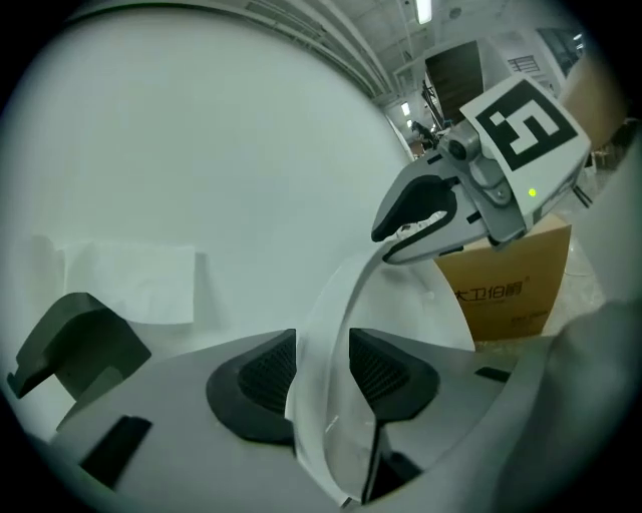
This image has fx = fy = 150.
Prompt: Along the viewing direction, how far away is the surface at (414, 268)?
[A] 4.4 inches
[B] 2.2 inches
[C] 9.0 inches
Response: C

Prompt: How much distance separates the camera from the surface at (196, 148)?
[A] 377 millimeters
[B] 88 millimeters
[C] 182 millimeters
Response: C

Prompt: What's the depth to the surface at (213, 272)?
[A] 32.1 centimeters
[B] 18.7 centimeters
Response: B

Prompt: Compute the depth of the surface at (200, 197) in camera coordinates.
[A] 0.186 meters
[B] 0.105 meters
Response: A

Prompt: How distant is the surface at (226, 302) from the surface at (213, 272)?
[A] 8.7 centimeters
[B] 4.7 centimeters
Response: B

